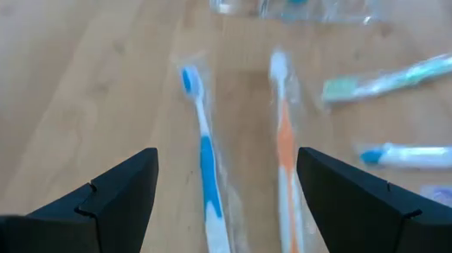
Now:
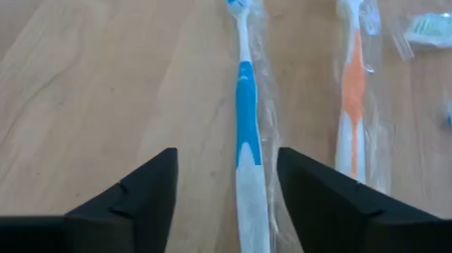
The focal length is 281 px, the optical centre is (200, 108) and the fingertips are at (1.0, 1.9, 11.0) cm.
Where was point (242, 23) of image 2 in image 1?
[199, 106]
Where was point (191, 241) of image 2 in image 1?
out of view
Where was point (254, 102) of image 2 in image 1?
[213, 168]
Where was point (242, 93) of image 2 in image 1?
[204, 162]
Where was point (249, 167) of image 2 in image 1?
[214, 220]
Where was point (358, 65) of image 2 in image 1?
[287, 128]
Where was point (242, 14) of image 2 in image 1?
[199, 99]
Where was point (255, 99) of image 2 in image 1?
[213, 166]
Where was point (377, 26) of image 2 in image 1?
[297, 95]
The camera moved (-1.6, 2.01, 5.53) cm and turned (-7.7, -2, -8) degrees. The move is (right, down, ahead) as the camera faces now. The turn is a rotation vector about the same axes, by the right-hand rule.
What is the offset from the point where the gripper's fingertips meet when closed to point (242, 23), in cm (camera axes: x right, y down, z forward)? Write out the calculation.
Same point in image 1: (199, 106)
Lens distortion: small
With the camera's turn undone = (199, 106) rotated by (7.7, 2, 8) degrees = (212, 69)
Disparity in y = 69 − 23 = 46 px
Pixels from centre = 69 − 108 = -39 px
Depth = (focal length × move down − pixels from centre × move ahead) / disparity = (281 × 2.01 − (-39) × 5.53) / 46 = (564.81 − (-215.67)) / 46 = 780.48 / 46 = 17.0 cm
Right of the camera = (x − centre x) × depth / focal length = (242 − 200) × 17.0 / 281 = 2.5 cm
Down from the camera = (y − centre y) × depth / focal length = (23 − 108) × 17.0 / 281 = -5.1 cm
Offset = (right, down, depth) − fingertips = (2.5, -5.1, 17.0) − (1.0, 1.9, 11.0) = (1.5, -7.0, 6.0) cm
Between the fingers? no
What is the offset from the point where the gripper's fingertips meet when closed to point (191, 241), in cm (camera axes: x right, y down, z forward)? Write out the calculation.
Same point in image 1: out of view, so can't triangulate
Estimated depth ≈ 12.0 cm
Right of the camera = (x − centre x) × depth / focal length = (191 − 200) × 12.0 / 281 = -0.4 cm
Down from the camera = (y − centre y) × depth / focal length = (241 − 108) × 12.0 / 281 = 5.7 cm
Offset = (right, down, depth) − fingertips = (-0.4, 5.7, 12.0) − (1.0, 1.9, 11.0) = (-1.4, 3.8, 1.0) cm
Between the fingers? no
